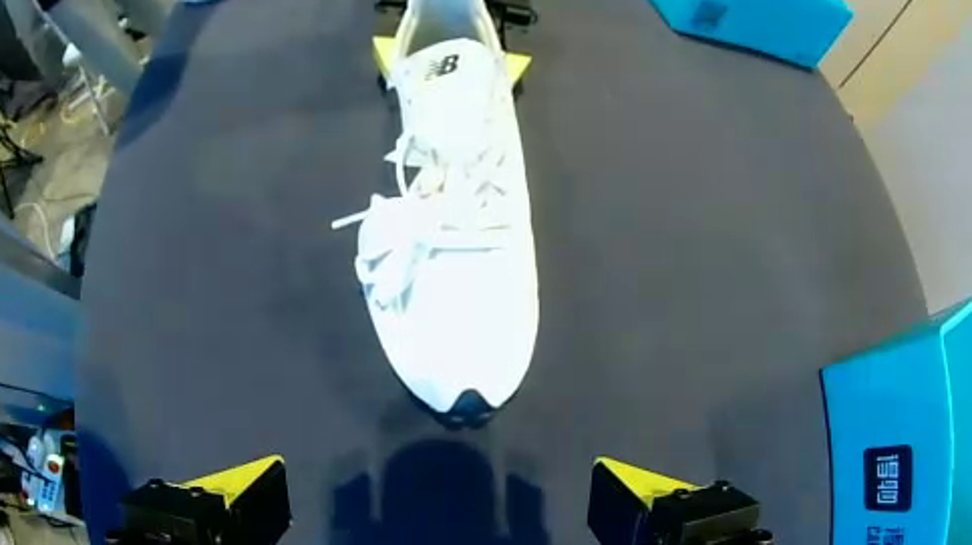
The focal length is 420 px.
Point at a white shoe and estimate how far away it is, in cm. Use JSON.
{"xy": [445, 270], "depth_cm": 20.5}
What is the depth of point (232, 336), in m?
0.271
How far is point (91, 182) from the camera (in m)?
1.229
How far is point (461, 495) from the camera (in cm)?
24.5
